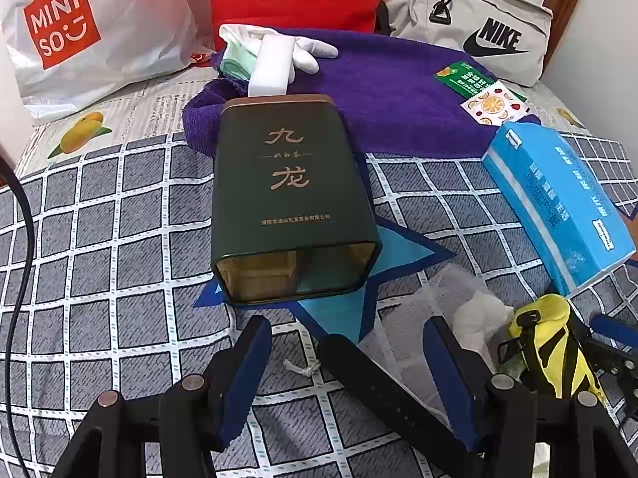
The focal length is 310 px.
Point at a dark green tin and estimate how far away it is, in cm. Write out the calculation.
Pixel: (292, 196)
Edges: (211, 205), (365, 189)
Span in the image = √((365 - 211)² + (205 - 189)²) = 155 px
Physical span ≈ 7.6 cm
Depth = focal length · physical span / span in the image = 310 · 7.6 / 155 = 15.2 cm
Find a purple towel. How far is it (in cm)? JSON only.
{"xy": [393, 96], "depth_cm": 31.3}
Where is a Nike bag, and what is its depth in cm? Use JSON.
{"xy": [478, 30], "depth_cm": 35.5}
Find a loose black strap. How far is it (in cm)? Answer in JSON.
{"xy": [393, 396], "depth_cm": 14.7}
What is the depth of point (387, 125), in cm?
23.2
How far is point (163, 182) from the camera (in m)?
0.198
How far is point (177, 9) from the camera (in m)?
0.242
